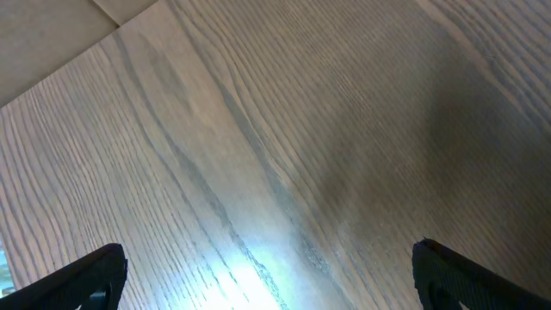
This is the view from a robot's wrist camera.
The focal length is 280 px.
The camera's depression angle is 75 degrees.
